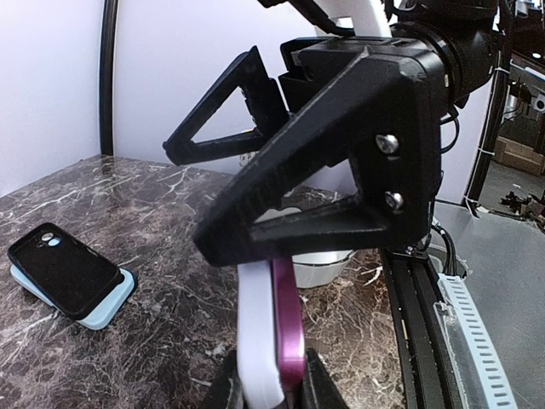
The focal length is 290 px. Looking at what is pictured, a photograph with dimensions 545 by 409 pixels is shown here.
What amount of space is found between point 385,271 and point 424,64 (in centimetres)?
35.0

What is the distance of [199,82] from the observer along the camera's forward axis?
2.189ft

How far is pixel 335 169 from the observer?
67.2cm

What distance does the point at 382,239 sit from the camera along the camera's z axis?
0.312 feet

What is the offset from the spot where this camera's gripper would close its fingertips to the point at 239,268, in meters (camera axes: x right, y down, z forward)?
(-0.011, -0.032, 0.008)

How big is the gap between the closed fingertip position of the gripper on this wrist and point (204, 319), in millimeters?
192

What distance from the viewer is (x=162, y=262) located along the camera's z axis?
339 mm

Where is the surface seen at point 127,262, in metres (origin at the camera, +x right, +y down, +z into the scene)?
(-0.169, 0.069, 0.325)

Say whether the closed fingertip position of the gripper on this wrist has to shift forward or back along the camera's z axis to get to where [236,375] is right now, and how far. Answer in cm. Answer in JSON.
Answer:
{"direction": "back", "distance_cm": 2.0}

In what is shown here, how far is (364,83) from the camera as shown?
7.1 cm

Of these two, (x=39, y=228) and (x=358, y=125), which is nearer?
(x=358, y=125)

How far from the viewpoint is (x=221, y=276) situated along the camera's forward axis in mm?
328

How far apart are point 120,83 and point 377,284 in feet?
2.635

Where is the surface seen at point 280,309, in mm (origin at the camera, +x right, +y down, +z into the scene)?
(4, 31, 84)

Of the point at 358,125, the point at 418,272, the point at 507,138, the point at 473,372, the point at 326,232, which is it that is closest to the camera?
the point at 358,125

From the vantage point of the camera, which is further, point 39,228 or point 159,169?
point 159,169

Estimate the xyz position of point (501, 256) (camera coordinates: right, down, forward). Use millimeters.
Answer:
(438, 95, 413)

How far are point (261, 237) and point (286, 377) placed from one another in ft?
0.140

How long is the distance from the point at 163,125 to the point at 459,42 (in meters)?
0.740

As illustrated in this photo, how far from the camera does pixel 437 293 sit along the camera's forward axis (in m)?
0.322

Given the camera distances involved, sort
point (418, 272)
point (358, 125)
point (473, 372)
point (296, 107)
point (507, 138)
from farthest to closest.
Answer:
point (507, 138) > point (418, 272) > point (473, 372) > point (296, 107) > point (358, 125)

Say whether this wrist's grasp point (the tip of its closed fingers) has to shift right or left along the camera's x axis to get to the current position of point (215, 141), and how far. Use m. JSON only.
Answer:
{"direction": "left", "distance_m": 0.033}

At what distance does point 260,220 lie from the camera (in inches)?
3.72

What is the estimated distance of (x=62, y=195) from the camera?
18.25 inches

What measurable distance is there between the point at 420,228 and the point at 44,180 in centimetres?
69.6

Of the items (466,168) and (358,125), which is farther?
(466,168)

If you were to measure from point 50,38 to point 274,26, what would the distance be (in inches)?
20.96
